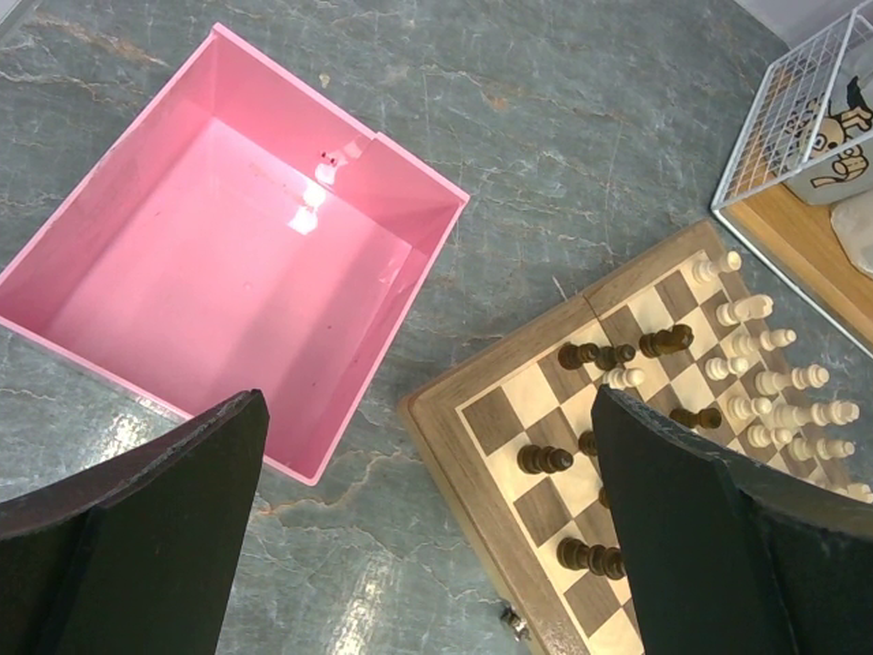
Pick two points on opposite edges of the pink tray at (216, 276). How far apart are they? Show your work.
Physical size ≈ 17.6 cm
Opposite edges: (144, 396), (310, 87)
Apparent size = √((310 − 144)² + (396 − 87)²) = 351 px
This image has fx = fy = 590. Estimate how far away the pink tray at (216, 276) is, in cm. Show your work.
Depth = focal length × physical size / apparent size = 590 × 17.6 / 351 = 29.6 cm
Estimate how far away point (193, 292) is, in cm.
31.7
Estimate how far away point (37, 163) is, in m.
0.305
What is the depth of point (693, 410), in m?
0.406
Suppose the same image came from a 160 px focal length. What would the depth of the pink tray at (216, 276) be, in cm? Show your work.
Depth = focal length × physical size / apparent size = 160 × 17.6 / 351 = 8.0 cm
